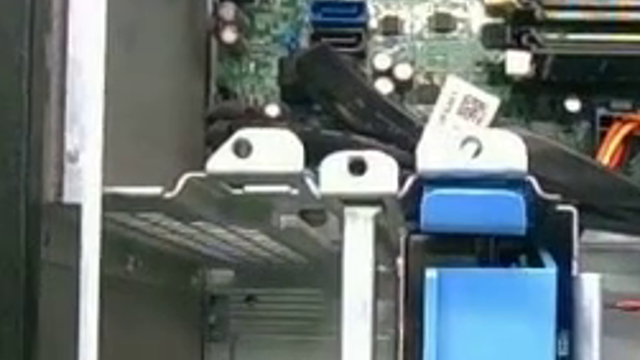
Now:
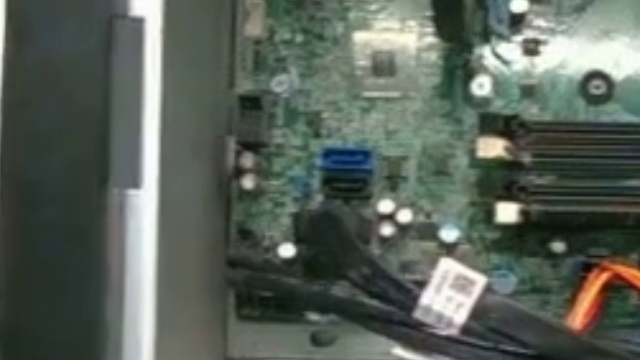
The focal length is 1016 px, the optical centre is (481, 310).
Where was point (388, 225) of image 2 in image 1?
[386, 82]
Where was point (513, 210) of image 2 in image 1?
[524, 59]
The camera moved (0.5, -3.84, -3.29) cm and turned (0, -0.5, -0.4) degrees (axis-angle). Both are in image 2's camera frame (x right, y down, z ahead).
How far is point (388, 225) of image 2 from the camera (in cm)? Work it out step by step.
Match in image 1: (386, 82)
Lens distortion: small
Without the rotation = (386, 82) rotated by (0, 0.5, 0.4) degrees = (397, 82)
Shift in y = 82 - 225 = -143 px
Pixels from centre = 82 - 310 = -228 px
Depth = (focal length * move down - pixels from centre * move ahead) / shift = (1016 * (-3.84) - (-228) * (-3.29)) / (-143) = (-3901.44 - 750.12) / (-143) = -4651.56 / (-143) = 32.5 cm
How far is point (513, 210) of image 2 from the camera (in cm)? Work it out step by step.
Match in image 1: (524, 59)
Lens distortion: small
Without the rotation = (524, 59) rotated by (0, 0.5, 0.4) degrees = (535, 59)
Shift in y = 59 - 210 = -151 px
Pixels from centre = 59 - 310 = -251 px
Depth = (focal length * move down - pixels from centre * move ahead) / shift = (1016 * (-3.84) - (-251) * (-3.29)) / (-151) = (-3901.44 - 825.79) / (-151) = -4727.23 / (-151) = 31.3 cm
